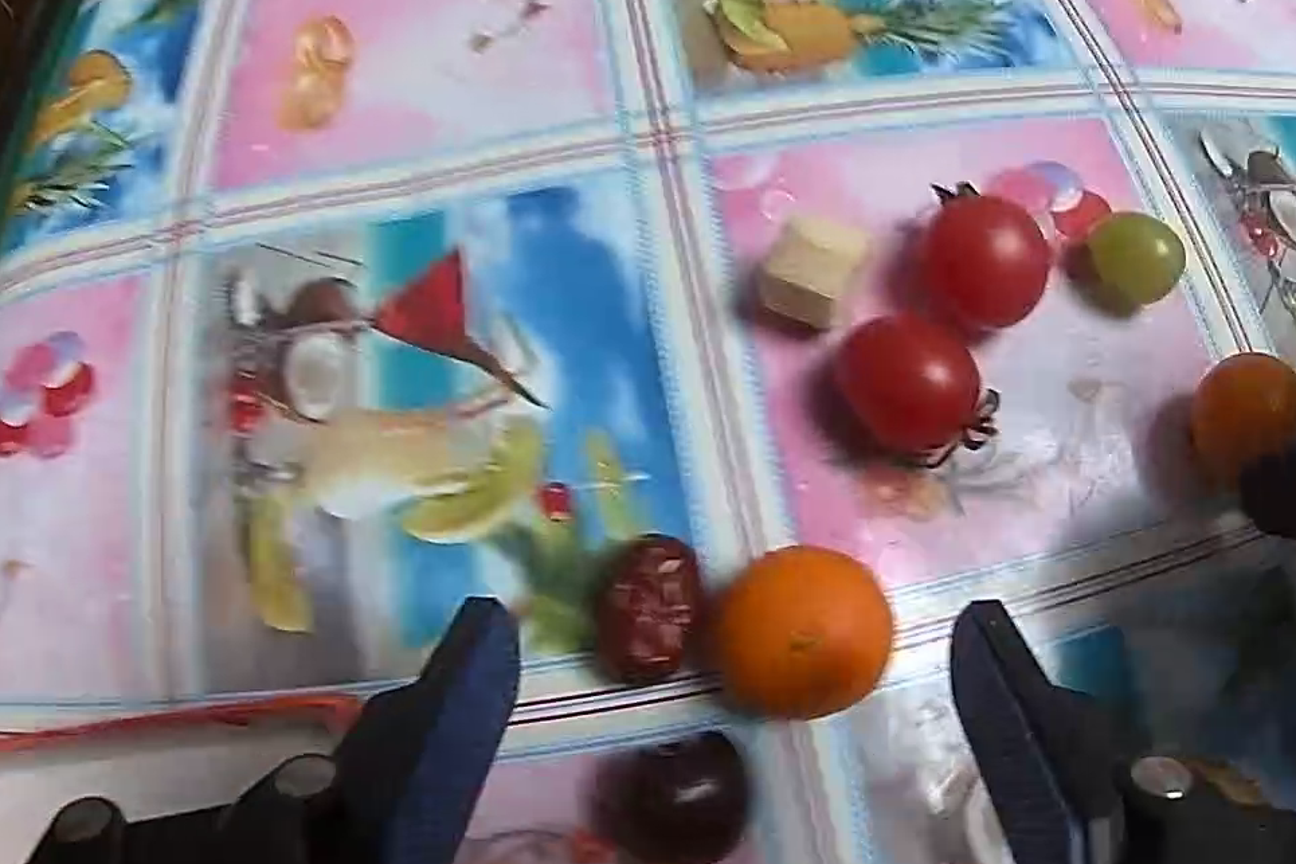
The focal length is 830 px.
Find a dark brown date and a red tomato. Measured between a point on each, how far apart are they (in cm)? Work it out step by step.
Dark brown date: pixel (650, 605), depth ≈ 15.6 cm
Red tomato: pixel (912, 380), depth ≈ 16.6 cm
Gap in the image plane ≈ 6.8 cm
Depth gap = 16.6 - 15.6 = 1.0 cm
Straight-line distance = √(gap in the image plane² + depth gap²) = √(6.8² + 1.0²) = 6.9 cm
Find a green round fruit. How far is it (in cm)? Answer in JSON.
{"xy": [1135, 254], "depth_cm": 18.8}
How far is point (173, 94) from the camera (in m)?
0.214
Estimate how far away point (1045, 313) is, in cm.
20.1
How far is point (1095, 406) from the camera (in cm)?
19.1
